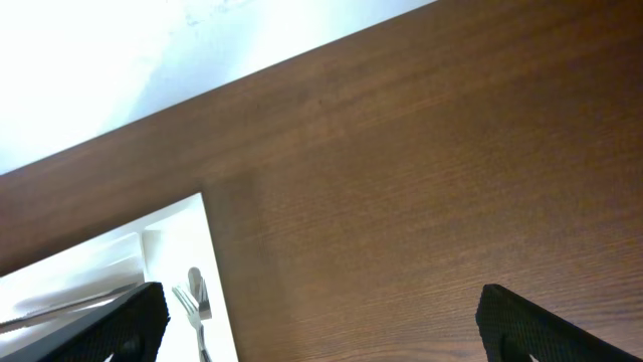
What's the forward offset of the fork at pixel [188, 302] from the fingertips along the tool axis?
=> 9.2 in.
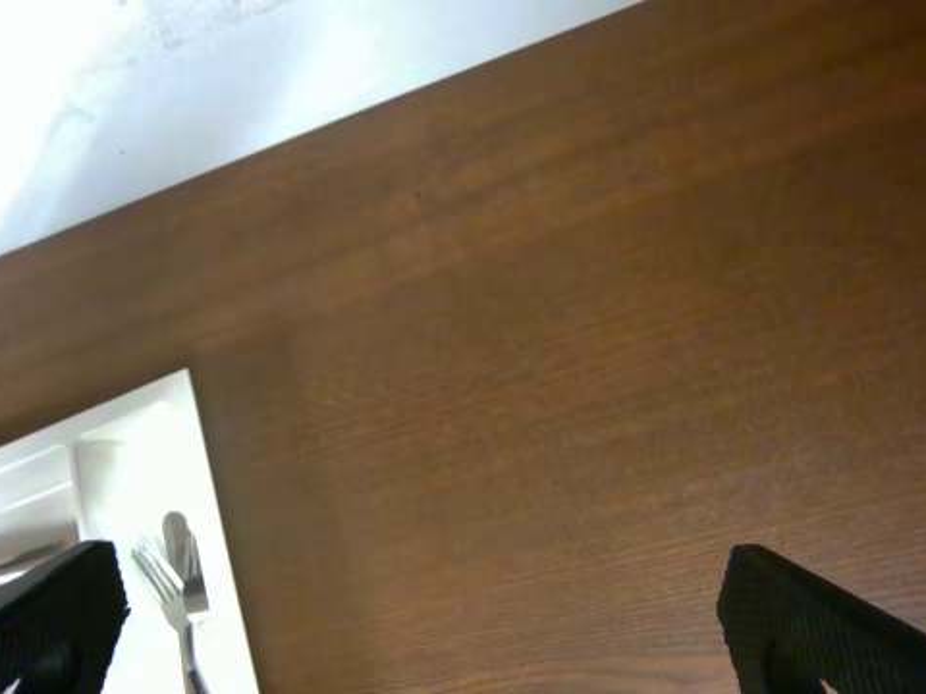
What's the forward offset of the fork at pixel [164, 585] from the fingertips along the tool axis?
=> 9.1 in.
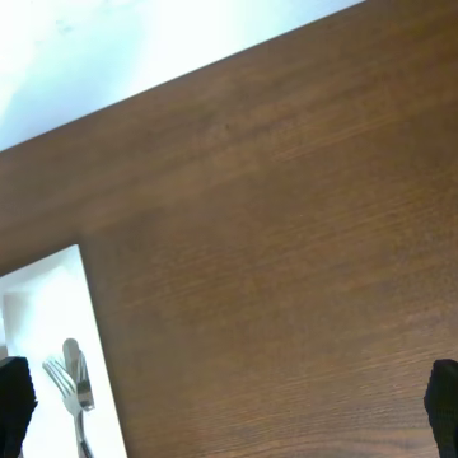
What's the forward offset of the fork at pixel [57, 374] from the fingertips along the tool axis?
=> 9.4 in.
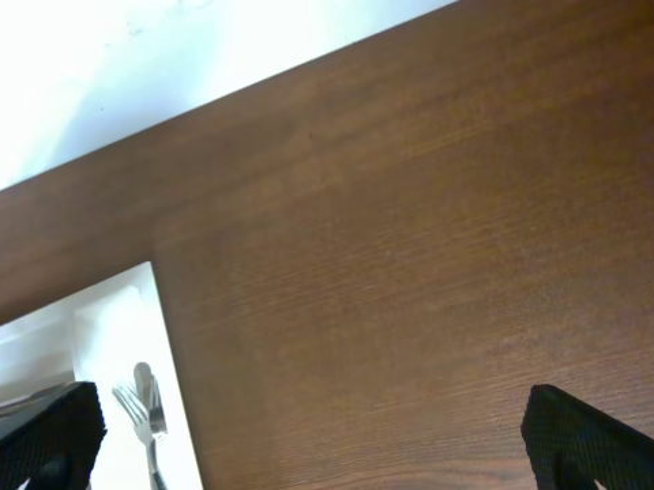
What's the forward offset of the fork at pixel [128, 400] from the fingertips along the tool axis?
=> 9.4 in.
